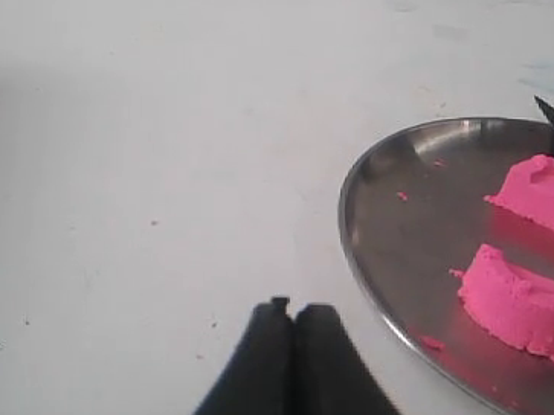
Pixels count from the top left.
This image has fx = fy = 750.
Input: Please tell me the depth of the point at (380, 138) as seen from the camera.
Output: 500 mm
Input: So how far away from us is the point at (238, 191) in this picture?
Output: 432 mm
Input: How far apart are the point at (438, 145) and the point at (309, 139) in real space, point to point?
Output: 84 mm
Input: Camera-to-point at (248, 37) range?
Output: 621 mm
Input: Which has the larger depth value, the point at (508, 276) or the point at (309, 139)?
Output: The point at (309, 139)
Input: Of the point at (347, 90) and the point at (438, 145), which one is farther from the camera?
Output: The point at (347, 90)
